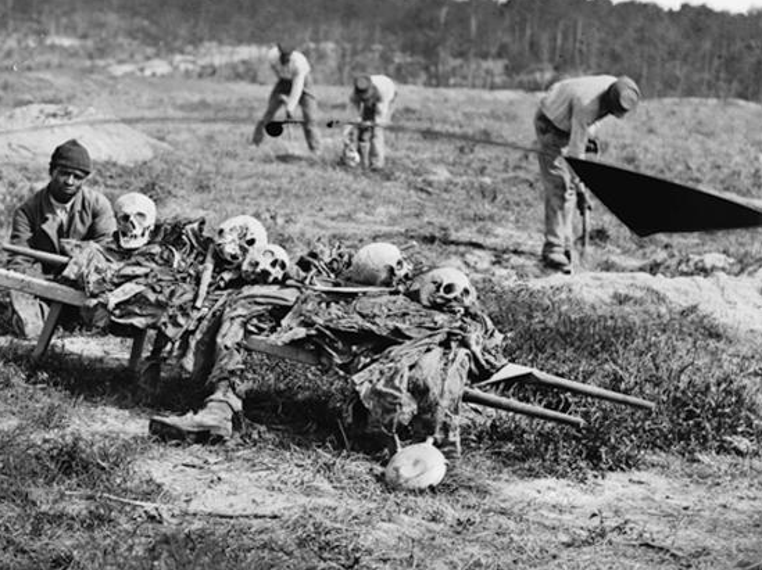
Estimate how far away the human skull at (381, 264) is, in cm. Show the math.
Edges: (346, 269), (409, 269)
Actual size ~ 33.0 cm
Size in pixels = 409 - 346 = 63 px
Focal length ~ 1170 px
Distance = focal length * actual size / size in pixels = 1170 * 33.0 / 63 = 612.9 cm
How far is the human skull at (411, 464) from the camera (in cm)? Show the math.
Edges: (383, 470), (447, 470)
Actual size ~ 28.6 cm
Size in pixels = 447 - 383 = 64 px
Distance = focal length * actual size / size in pixels = 1170 * 28.6 / 64 = 522.8 cm
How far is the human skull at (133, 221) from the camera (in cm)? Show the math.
Edges: (135, 192), (135, 249)
Actual size ~ 33.1 cm
Size in pixels = 249 - 192 = 57 px
Distance = focal length * actual size / size in pixels = 1170 * 33.1 / 57 = 679.4 cm
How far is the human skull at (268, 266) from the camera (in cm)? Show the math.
Edges: (241, 265), (290, 265)
Actual size ~ 25.5 cm
Size in pixels = 290 - 241 = 49 px
Distance = focal length * actual size / size in pixels = 1170 * 25.5 / 49 = 608.9 cm
